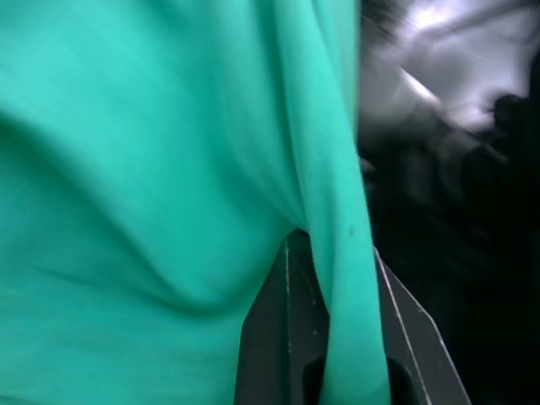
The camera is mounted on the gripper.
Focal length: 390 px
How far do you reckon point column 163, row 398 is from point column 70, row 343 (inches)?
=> 1.0 in
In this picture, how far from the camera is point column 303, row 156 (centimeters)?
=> 7.0 cm
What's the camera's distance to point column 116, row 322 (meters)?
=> 0.090 m
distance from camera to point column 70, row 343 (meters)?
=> 0.091 m
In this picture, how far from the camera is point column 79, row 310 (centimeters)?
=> 9.1 cm
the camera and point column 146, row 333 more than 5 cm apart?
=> Yes
